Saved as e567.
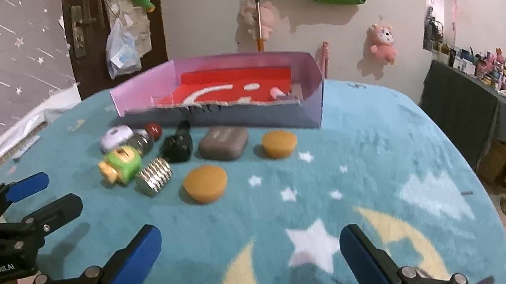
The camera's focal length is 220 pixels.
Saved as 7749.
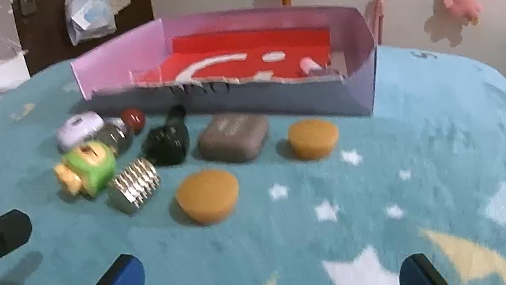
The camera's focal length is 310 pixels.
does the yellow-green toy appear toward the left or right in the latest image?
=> left
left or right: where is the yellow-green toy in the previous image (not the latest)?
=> left
